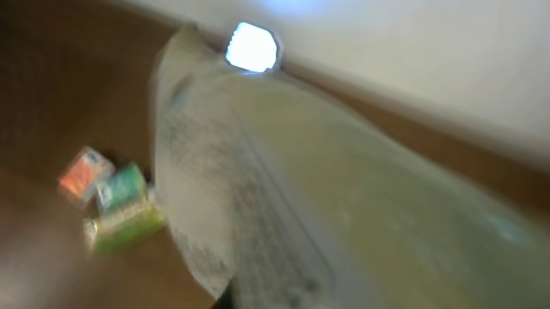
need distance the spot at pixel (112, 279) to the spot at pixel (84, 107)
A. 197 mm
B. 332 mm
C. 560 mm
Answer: B. 332 mm
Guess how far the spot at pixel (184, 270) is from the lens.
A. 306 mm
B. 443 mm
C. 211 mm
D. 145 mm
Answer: B. 443 mm
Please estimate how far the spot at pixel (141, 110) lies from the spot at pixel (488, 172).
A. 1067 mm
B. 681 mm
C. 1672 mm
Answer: B. 681 mm
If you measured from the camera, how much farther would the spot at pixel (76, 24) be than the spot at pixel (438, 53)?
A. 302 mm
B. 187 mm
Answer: B. 187 mm
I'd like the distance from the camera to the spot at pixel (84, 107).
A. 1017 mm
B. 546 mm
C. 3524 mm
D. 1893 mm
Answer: B. 546 mm
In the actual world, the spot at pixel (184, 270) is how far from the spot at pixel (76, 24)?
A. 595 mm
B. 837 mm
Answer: A. 595 mm
